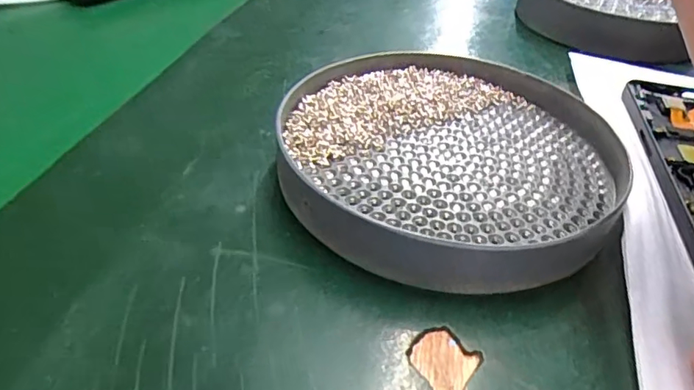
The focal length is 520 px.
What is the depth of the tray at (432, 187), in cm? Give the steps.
Edges: (277, 173), (631, 173)
Physical size ≈ 12.2 cm
Size in pixels = 631 - 277 = 354 px
Depth = focal length * physical size / size in pixels = 520 * 12.2 / 354 = 17.9 cm
